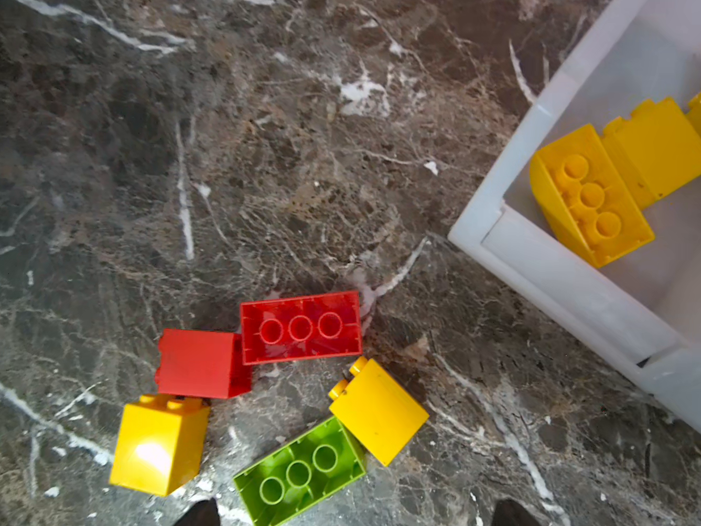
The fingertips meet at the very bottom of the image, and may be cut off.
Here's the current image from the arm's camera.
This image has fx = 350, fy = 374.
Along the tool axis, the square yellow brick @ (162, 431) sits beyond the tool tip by 2.9 inches.
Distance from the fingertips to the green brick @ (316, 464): 3.6 inches.
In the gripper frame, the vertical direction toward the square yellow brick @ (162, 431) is down.
